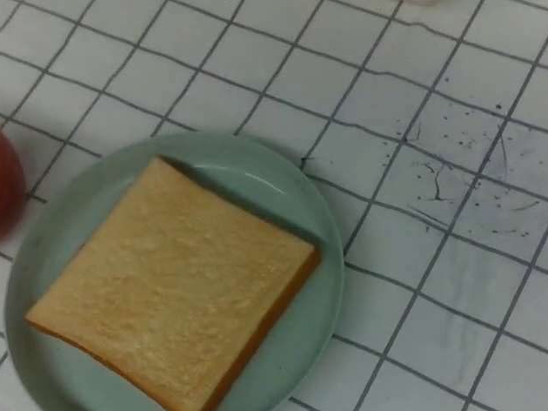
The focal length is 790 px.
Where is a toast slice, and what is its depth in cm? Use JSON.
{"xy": [170, 296], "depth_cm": 40.6}
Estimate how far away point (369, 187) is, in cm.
45.0
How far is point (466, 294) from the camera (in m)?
0.417
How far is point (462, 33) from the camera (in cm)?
48.3
